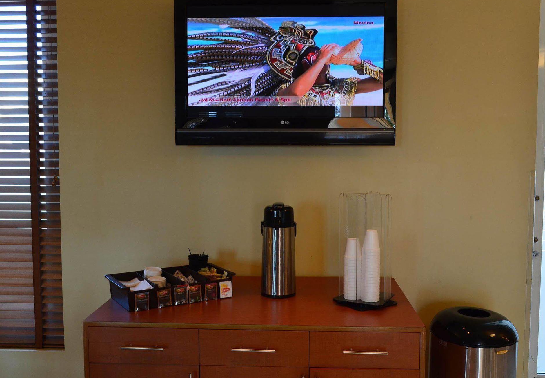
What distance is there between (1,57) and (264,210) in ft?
5.45

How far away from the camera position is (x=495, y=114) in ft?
6.97

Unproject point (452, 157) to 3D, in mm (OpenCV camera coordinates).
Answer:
(886, -153, 2156)

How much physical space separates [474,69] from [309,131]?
87cm

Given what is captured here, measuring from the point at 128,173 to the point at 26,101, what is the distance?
72 centimetres

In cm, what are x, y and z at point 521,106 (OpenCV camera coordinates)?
(120, -40, 211)

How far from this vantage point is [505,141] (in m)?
2.13

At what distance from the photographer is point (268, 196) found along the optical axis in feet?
7.32

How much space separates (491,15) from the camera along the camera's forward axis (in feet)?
6.89

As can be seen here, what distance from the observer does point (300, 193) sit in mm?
2219

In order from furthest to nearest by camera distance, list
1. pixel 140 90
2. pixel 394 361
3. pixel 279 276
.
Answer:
pixel 140 90 → pixel 279 276 → pixel 394 361

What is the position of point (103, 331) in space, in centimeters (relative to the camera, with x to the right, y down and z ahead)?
(-63, 53, 164)

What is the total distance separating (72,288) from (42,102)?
101 cm

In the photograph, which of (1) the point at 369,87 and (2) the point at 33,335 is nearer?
(1) the point at 369,87

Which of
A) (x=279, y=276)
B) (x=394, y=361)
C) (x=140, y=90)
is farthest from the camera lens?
(x=140, y=90)

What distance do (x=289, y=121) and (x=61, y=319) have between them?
165cm

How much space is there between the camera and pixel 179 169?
2.24 meters

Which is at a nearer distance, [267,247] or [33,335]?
[267,247]

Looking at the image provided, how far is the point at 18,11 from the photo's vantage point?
2338mm

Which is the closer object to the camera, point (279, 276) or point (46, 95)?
point (279, 276)

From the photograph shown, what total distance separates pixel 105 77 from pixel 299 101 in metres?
1.01

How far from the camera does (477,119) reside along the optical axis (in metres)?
2.13

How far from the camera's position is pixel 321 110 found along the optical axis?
205cm
